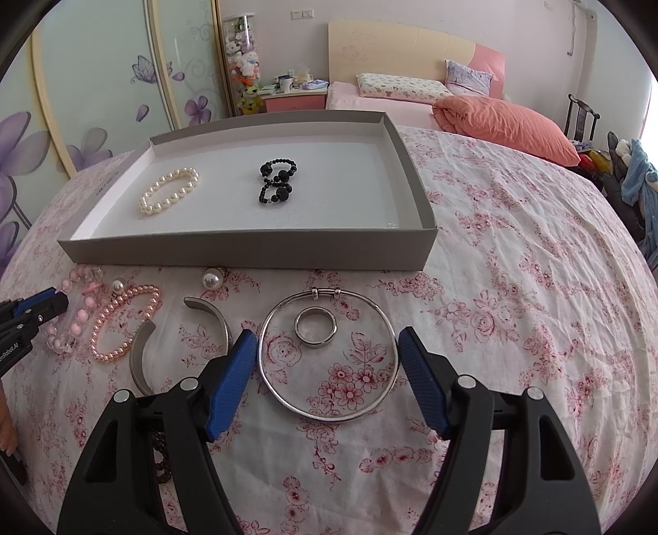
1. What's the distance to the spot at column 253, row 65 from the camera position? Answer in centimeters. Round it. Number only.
144
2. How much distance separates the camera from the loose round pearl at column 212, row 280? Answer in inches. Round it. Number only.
6
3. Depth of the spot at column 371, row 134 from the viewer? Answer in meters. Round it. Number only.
0.27
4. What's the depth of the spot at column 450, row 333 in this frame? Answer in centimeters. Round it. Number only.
12
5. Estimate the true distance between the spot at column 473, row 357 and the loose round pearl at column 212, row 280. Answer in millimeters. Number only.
155
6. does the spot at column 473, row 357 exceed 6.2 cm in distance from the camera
yes
